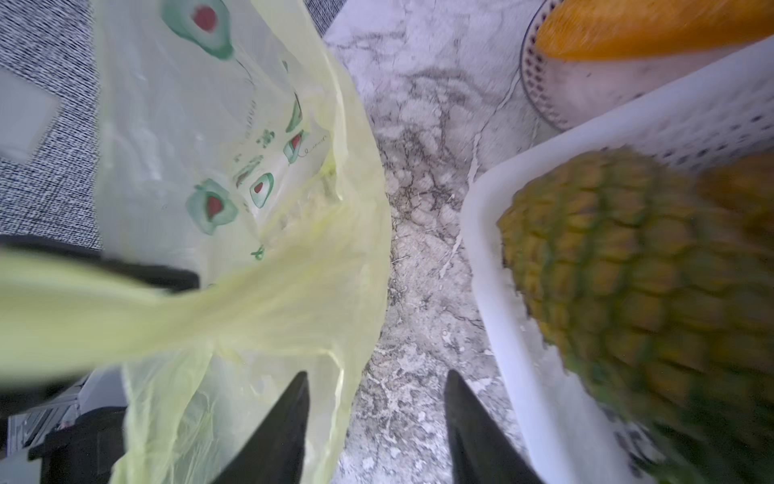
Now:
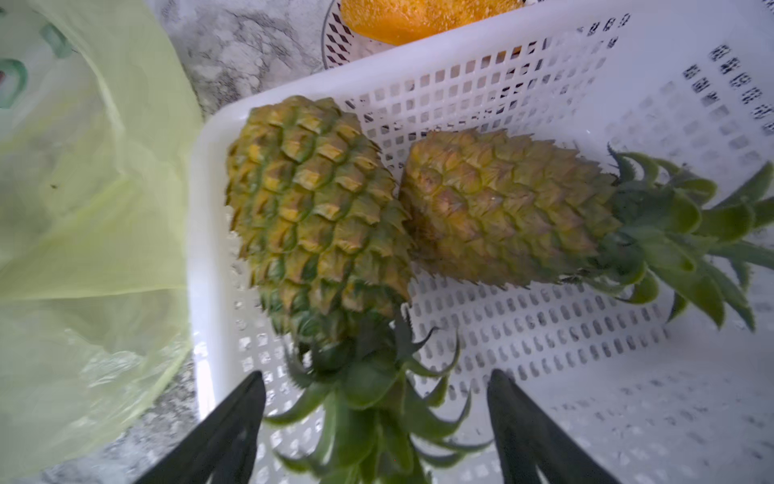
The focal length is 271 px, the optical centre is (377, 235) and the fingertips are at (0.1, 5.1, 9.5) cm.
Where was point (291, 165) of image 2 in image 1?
[632, 231]
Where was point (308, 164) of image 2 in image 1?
[653, 228]
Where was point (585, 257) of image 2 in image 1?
out of view
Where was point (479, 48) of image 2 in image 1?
out of view
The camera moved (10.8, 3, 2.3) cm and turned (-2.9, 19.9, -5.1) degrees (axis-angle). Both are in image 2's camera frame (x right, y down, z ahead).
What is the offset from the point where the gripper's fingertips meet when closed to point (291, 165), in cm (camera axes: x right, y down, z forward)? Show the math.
Match in image 1: (632, 231)
Lens distortion: small
With the camera's turn undone = (632, 231) rotated by (2.9, -19.9, 5.1) degrees = (494, 234)
Parallax in x = 494 - 291 = 203 px
Pixels from centre = 494 - 377 = 117 px
Depth = (focal length * move right - pixels from centre * move ahead) / parallax = (271 * 10.8 - 117 * 2.3) / 203 = (2926.8 - 269.1) / 203 = 2657.7 / 203 = 13.1 cm
Right of the camera: about -4.1 cm
Down from the camera: about -3.1 cm
From the fingertips = (right, down, depth) - fingertips = (-4.1, -3.1, 13.1) - (0.1, 5.1, 9.5) = (-4.2, -8.2, 3.6) cm
Would closing now pinch that exact spot? no
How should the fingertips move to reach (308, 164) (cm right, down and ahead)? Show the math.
Match in image 1: (653, 228)
Lens distortion: small
With the camera's turn undone = (653, 228) rotated by (2.9, -19.9, 5.1) degrees = (507, 233)
Parallax in x = 507 - 308 = 199 px
Pixels from centre = 507 - 377 = 130 px
Depth = (focal length * move right - pixels from centre * move ahead) / parallax = (271 * 10.8 - 130 * 2.3) / 199 = (2926.8 - 299) / 199 = 2627.8 / 199 = 13.2 cm
Right of the camera: about -3.4 cm
Down from the camera: about -3.2 cm
From the fingertips = (right, down, depth) - fingertips = (-3.4, -3.2, 13.2) - (0.1, 5.1, 9.5) = (-3.5, -8.3, 3.7) cm
Would closing now pinch that exact spot? no
